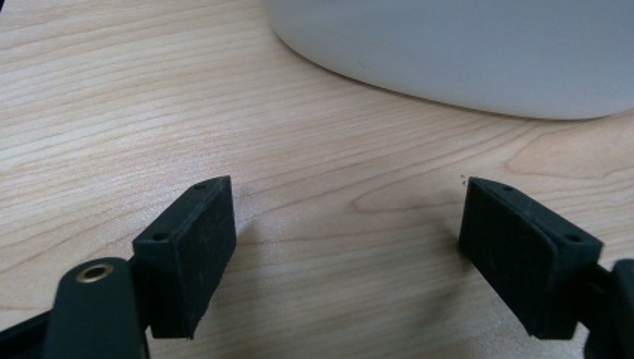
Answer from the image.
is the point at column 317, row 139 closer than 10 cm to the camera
No
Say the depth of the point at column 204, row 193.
Close to 7.9 cm.
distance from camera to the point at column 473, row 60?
Depth: 14.6 cm.
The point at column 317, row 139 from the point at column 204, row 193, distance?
Around 5.6 cm.
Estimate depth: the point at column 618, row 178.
It's about 11.6 cm away.
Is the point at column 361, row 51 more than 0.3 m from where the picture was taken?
No
